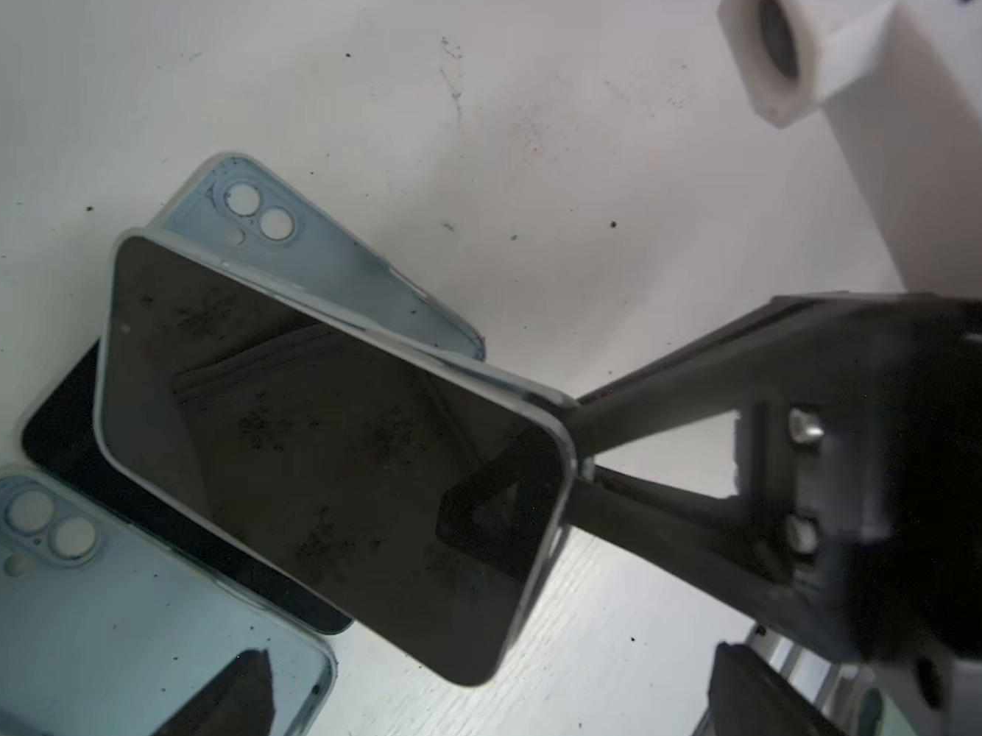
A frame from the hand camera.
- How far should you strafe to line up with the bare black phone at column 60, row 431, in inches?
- It's 6.6 inches to the left.
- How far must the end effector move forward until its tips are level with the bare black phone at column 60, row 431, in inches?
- 4.2 inches ahead.
